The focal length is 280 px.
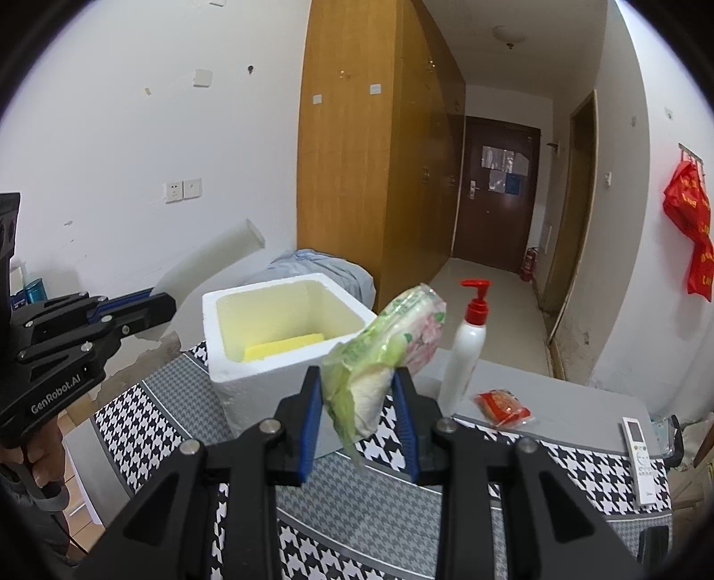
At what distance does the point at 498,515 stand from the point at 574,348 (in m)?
1.599

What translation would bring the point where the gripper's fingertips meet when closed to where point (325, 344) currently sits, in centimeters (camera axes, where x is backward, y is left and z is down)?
(-10.9, 2.9, -0.1)

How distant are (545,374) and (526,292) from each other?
154.4 centimetres

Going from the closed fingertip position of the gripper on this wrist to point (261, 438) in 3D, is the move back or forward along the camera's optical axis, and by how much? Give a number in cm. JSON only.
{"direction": "back", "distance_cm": 5.8}

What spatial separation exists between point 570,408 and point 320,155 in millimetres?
1567

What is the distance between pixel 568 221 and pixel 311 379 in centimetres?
279.0

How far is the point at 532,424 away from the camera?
1.066ft

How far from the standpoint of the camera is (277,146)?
128.2 centimetres

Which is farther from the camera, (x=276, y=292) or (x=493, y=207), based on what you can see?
(x=493, y=207)

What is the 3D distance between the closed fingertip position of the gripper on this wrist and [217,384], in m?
0.126

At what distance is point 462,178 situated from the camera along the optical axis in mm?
3211

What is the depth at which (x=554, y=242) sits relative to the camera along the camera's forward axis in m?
2.241

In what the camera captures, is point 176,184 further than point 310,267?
No

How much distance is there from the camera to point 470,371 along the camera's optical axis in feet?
1.037

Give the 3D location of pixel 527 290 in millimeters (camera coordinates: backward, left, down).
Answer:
(-2800, -2015, -152)

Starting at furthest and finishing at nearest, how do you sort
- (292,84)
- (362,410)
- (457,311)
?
(457,311), (292,84), (362,410)

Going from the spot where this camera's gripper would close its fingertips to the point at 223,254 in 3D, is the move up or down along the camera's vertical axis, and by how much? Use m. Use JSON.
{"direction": "up", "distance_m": 0.064}

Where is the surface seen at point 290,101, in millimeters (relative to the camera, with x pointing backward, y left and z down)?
(-1216, 384, -1151)

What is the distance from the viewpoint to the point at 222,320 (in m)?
0.309

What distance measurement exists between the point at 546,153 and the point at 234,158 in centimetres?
354.1

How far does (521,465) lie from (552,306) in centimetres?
293.0

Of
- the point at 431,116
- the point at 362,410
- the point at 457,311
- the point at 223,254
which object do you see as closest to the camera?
the point at 362,410

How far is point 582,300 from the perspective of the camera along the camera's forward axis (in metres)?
1.317

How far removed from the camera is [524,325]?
2099 millimetres

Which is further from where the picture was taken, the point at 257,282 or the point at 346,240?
the point at 346,240

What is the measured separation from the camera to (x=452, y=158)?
258.3 cm

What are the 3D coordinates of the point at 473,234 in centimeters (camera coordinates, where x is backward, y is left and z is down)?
(-344.6, -159.9, -94.4)
